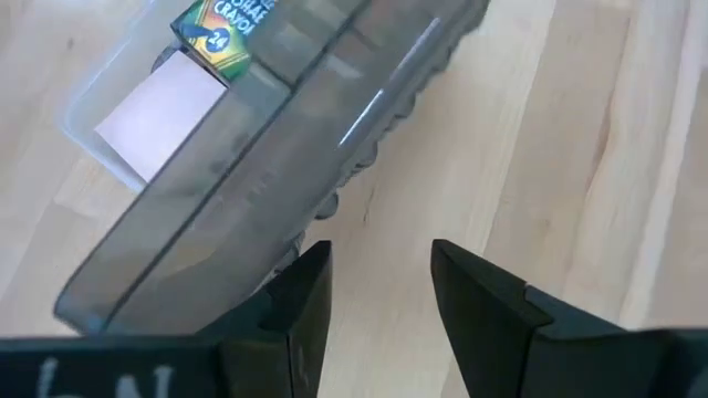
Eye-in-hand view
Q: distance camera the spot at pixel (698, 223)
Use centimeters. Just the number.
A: 20.2
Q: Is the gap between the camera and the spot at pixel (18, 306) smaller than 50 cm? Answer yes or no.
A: yes
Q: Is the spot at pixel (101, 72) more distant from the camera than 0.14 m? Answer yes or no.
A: yes
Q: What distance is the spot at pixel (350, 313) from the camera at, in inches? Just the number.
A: 8.5
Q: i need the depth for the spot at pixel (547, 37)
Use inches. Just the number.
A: 9.4
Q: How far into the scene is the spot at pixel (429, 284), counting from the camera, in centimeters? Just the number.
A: 21.3
